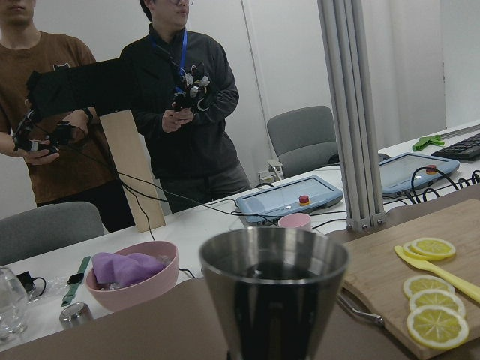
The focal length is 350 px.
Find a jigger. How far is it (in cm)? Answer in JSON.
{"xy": [279, 314], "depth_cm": 17.8}
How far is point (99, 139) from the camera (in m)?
1.48
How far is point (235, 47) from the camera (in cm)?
242.7
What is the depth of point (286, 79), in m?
2.60
